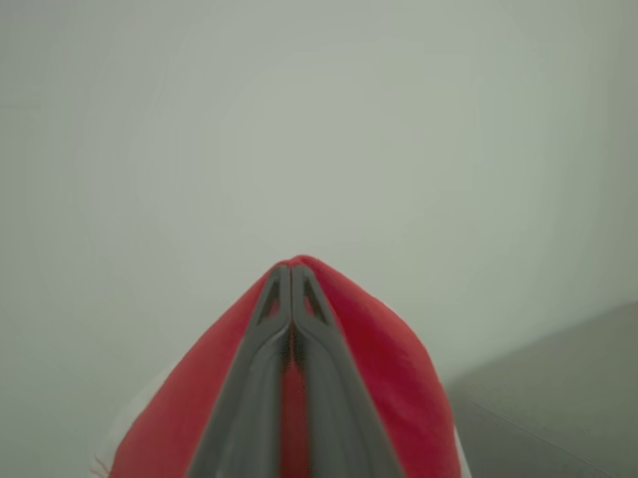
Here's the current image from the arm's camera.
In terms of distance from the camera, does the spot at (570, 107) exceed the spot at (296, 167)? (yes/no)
yes
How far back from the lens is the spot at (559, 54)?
29.9 inches from the camera.
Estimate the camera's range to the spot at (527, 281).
The spot at (527, 281) sits about 31.4 inches away.
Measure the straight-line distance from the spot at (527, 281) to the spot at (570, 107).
It comes to 17.0 inches.
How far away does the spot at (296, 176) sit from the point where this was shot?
Close to 20.3 inches.
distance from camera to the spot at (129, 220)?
16.3 inches or so.
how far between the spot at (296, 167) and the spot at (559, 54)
My estimate is 28.1 inches.
